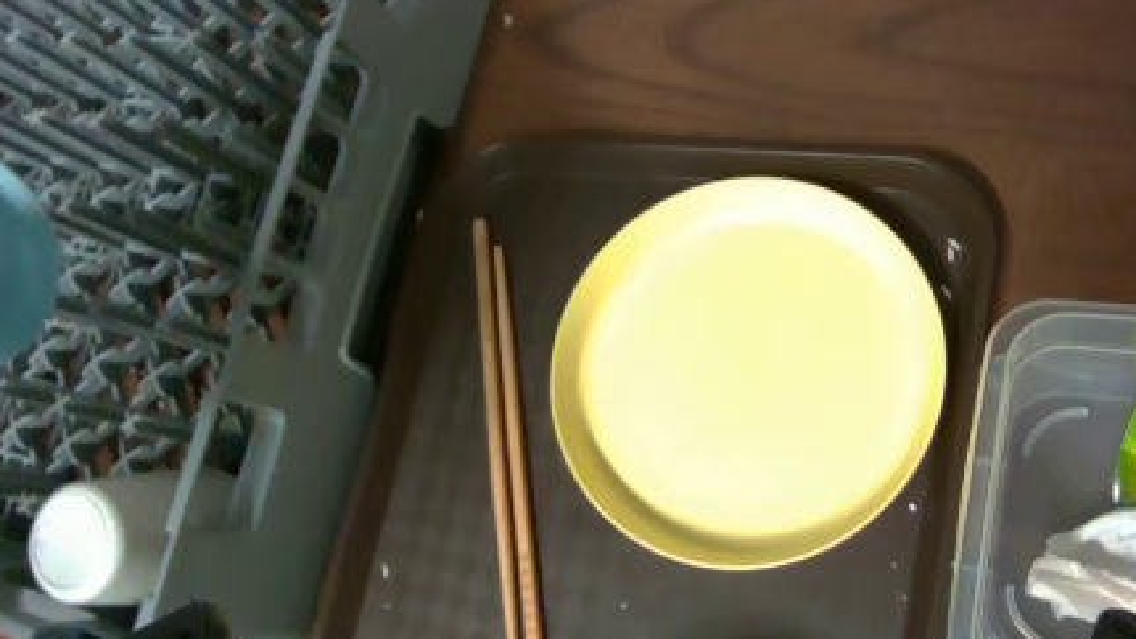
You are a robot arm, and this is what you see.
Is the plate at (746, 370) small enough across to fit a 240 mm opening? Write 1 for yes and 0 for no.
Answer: 1
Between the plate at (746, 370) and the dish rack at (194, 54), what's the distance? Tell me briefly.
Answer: Around 440 mm.
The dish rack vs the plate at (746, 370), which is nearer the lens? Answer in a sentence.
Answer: I'd say the plate.
